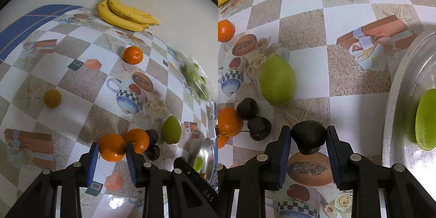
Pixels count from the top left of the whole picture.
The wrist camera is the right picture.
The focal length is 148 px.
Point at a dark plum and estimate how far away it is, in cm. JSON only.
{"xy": [308, 139], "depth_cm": 11.5}
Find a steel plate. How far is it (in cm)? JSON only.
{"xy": [399, 95], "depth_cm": 10.2}
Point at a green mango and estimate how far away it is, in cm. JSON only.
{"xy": [432, 122], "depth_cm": 8.7}
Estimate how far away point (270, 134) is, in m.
0.163
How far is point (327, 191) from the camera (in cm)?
12.7
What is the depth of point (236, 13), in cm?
24.9
